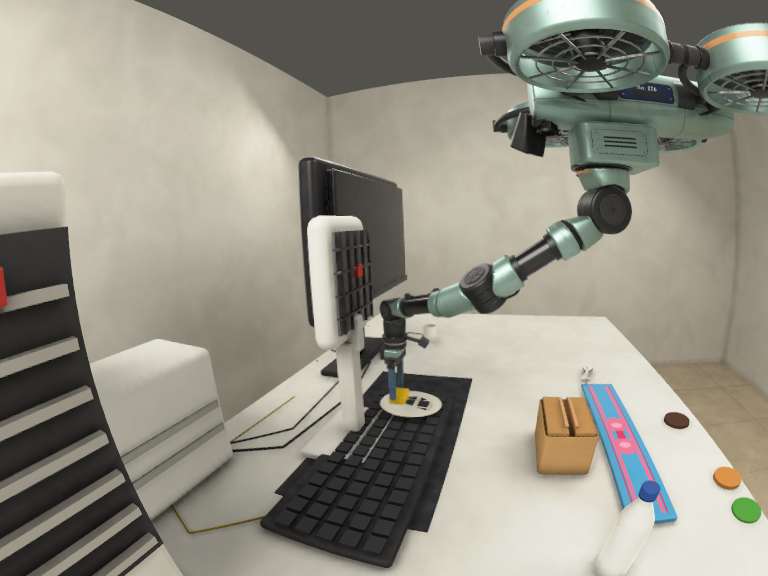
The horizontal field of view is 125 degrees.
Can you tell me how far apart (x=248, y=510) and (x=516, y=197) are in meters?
3.052

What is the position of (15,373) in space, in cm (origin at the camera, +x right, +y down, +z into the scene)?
(-35.3, 8.2, 19.5)

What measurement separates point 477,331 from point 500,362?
47.2 centimetres

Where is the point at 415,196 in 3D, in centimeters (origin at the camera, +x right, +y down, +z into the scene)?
(30.0, -87.1, 325.9)

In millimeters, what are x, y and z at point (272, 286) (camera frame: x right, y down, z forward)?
(-883, -12, 2687)

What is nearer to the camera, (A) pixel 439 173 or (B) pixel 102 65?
(B) pixel 102 65

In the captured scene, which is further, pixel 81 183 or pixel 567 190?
pixel 567 190

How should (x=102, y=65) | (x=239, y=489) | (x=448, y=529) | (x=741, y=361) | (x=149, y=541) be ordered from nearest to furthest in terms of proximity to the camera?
(x=149, y=541) → (x=448, y=529) → (x=239, y=489) → (x=102, y=65) → (x=741, y=361)

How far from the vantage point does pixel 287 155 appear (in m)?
2.788

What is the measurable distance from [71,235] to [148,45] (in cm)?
115.6

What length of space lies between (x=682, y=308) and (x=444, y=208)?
102.29 inches

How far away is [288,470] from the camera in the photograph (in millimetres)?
820

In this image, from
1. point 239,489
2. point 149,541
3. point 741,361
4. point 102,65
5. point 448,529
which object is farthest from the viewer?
point 741,361

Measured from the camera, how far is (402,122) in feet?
10.362

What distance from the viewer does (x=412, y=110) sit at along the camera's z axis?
122.16 inches

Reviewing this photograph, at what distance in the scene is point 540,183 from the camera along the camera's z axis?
2.851 m

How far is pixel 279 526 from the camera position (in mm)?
592

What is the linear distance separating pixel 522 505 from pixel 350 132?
3.477 metres

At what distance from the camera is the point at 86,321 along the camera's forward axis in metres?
1.231

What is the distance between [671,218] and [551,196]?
1.244m

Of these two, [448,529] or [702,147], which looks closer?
[448,529]

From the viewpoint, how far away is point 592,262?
2812mm

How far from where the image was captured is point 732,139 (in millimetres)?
2016
